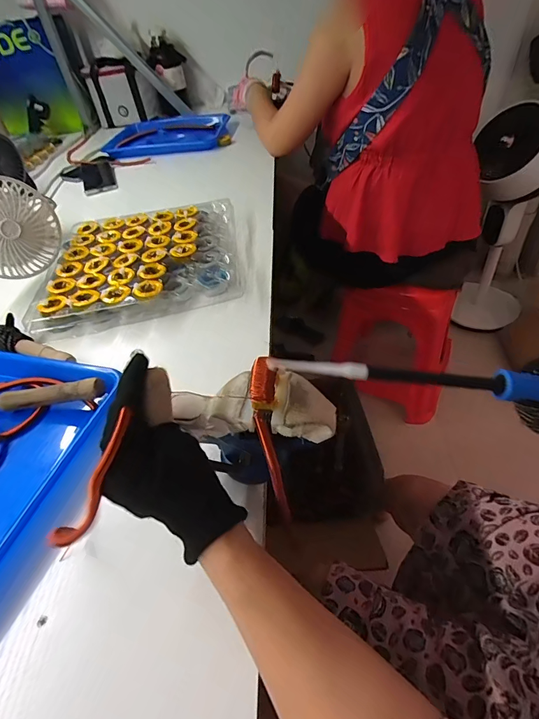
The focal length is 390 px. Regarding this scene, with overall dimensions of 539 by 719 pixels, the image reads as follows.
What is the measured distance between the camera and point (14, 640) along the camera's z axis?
11.46 inches

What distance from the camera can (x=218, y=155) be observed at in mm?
1017

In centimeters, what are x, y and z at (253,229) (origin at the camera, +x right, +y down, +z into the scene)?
(-3.0, -23.7, 70.6)

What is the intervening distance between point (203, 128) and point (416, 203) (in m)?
0.657

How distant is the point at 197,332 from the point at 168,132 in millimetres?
903

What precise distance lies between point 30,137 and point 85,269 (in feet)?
2.772

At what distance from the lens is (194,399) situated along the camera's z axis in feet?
1.108

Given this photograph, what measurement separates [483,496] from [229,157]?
969 mm

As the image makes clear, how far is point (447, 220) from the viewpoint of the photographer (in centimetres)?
96.5

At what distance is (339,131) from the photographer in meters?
0.847

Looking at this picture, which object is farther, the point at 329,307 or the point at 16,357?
the point at 329,307

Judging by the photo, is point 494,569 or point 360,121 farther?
point 360,121

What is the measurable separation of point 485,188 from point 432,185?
1.419ft

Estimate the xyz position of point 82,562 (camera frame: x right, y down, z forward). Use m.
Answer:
(-0.162, 0.176, 0.337)

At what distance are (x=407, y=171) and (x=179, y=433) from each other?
0.828m

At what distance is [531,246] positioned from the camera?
5.194ft

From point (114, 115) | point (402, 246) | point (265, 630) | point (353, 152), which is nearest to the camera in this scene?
point (265, 630)

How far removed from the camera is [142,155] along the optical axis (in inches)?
40.63

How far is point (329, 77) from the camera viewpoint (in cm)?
79.5

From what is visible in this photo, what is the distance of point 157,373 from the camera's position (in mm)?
296

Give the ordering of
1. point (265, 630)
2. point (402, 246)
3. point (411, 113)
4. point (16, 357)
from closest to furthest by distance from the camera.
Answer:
point (265, 630) → point (16, 357) → point (411, 113) → point (402, 246)

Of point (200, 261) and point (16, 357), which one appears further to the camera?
point (200, 261)

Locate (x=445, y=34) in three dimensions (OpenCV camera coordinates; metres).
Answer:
(0.336, -0.623, 0.744)
